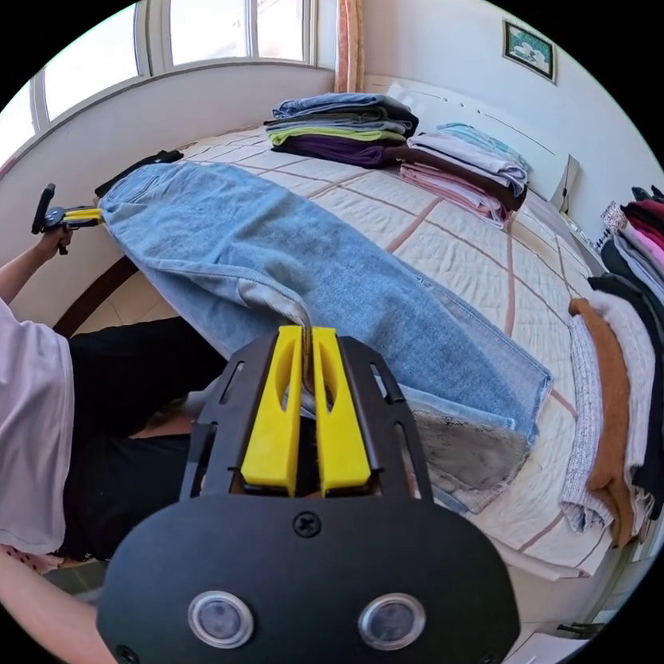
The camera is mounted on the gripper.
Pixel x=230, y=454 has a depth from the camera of 57 mm.
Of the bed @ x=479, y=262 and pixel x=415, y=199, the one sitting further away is pixel x=415, y=199.
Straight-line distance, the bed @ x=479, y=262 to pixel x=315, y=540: 441 mm.
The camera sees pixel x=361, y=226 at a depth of 352 mm.
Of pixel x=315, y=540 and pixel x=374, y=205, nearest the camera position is pixel x=315, y=540.
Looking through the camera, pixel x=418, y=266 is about 307 mm away.
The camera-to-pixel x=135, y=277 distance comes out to 1143 mm.
